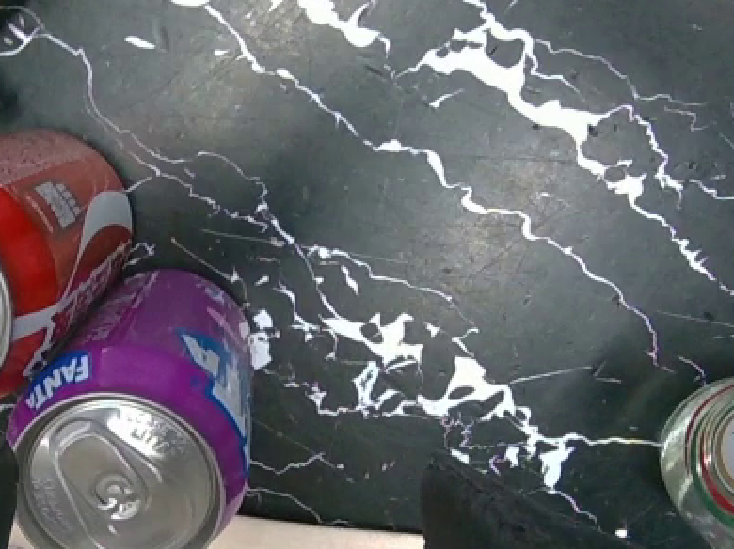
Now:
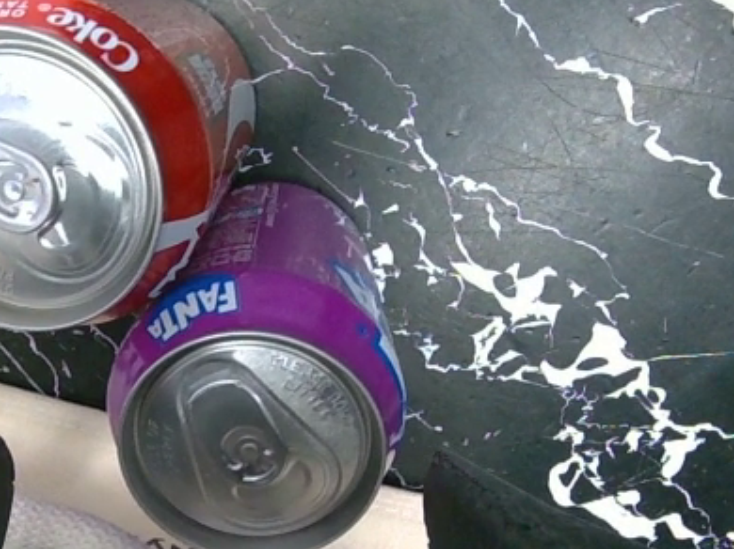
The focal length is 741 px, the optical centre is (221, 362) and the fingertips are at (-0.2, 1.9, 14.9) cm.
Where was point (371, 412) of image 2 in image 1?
[205, 449]
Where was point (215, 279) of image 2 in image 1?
[75, 355]
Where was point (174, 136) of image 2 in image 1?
[17, 251]
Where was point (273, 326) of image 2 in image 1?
[116, 387]
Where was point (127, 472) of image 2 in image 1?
[23, 521]
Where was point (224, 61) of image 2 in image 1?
[88, 179]
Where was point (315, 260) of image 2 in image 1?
[164, 331]
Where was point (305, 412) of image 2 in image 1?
[153, 454]
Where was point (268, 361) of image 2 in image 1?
[116, 415]
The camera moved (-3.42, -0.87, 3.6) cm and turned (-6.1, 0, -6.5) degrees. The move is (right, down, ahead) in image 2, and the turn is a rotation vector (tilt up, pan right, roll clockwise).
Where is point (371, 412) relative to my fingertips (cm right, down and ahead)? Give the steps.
Match in image 1: (205, 449)
Lens distortion: small
With the camera's turn undone = (205, 449) rotated by (6.1, 0, 6.5) degrees = (200, 368)
Parallax in x = 200 − 371 = -171 px
Pixels from centre = 200 − 221 = -21 px
Depth = (focal length × move right − pixels from centre × move ahead) ÷ parallax = (741 × (-3.42) − (-21) × 3.6) ÷ (-171) = (-2534.22 − (-75.6)) ÷ (-171) = -2458.62 ÷ (-171) = 14.4 cm
Right of the camera = (x − centre x) × depth ÷ focal length = (371 − 221) × 14.4 ÷ 741 = 2.9 cm
Down from the camera = (y − centre y) × depth ÷ focal length = (412 − 362) × 14.4 ÷ 741 = 1.0 cm
From the fingertips = (right, down, depth) − fingertips = (2.9, 1.0, 14.4) − (-0.2, 1.9, 14.9) = (3.1, -0.9, -0.5) cm
Would closing now pinch that exact spot? maybe
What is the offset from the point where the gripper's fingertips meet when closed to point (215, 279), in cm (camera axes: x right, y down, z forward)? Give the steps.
Match in image 1: (75, 355)
Lens distortion: small
With the camera's turn undone = (75, 355) rotated by (6.1, 0, 6.5) degrees = (80, 259)
Parallax in x = 80 − 215 = -135 px
Pixels from centre = 80 − 221 = -141 px
Depth = (focal length × move right − pixels from centre × move ahead) ÷ parallax = (741 × (-3.42) − (-141) × 3.6) ÷ (-135) = (-2534.22 − (-507.6)) ÷ (-135) = -2026.62 ÷ (-135) = 15.0 cm
Right of the camera = (x − centre x) × depth ÷ focal length = (215 − 221) × 15.0 ÷ 741 = -0.1 cm
Down from the camera = (y − centre y) × depth ÷ focal length = (279 − 362) × 15.0 ÷ 741 = -1.7 cm
From the fingertips = (right, down, depth) − fingertips = (-0.1, -1.7, 15.0) − (-0.2, 1.9, 14.9) = (0.1, -3.6, 0.1) cm
Would closing now pinch that exact spot? no
